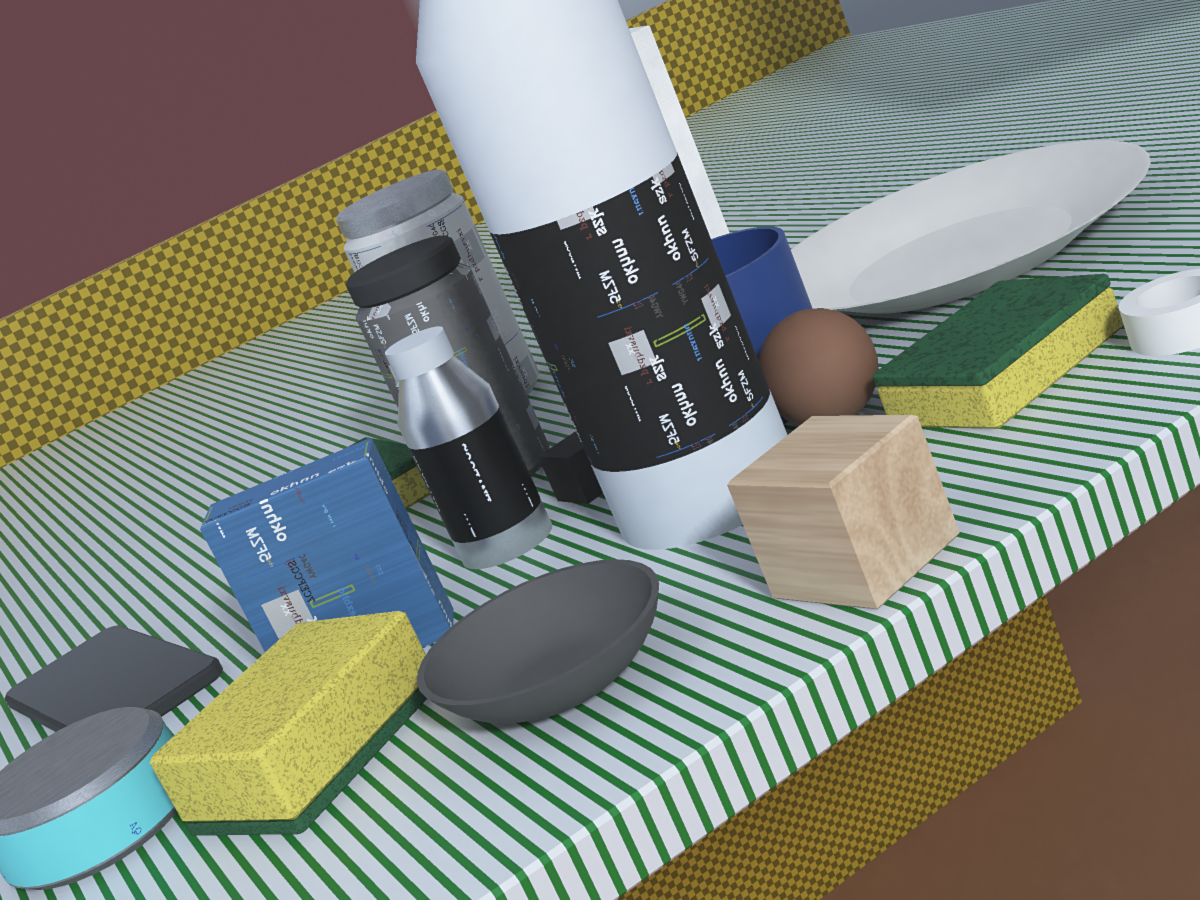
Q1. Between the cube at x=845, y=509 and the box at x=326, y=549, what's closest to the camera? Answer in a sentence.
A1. I'd say the cube.

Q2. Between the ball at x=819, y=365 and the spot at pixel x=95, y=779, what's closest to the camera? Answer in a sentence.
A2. I'd say the spot at pixel x=95, y=779.

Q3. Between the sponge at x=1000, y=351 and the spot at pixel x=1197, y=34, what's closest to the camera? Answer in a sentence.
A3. I'd say the sponge at x=1000, y=351.

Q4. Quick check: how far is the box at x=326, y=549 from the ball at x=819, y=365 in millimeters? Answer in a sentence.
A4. The distance is about 237 mm.

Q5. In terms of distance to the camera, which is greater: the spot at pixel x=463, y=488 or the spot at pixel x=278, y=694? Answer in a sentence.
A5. The spot at pixel x=463, y=488 is the farther one.

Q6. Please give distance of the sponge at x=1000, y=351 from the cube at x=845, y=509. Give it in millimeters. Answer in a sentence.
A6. That's roughly 161 mm.

